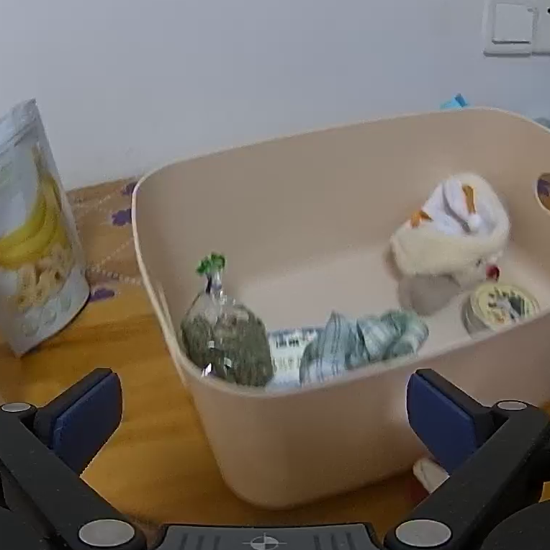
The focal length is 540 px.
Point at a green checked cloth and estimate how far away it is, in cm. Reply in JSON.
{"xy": [360, 337], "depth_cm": 29.8}
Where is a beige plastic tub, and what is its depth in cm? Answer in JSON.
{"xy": [338, 438], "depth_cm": 21.5}
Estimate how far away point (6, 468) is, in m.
0.075
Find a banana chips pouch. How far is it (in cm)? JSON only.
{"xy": [19, 223], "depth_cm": 34.8}
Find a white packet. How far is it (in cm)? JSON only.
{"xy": [288, 345], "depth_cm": 33.4}
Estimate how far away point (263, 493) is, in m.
0.244
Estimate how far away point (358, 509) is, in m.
0.260
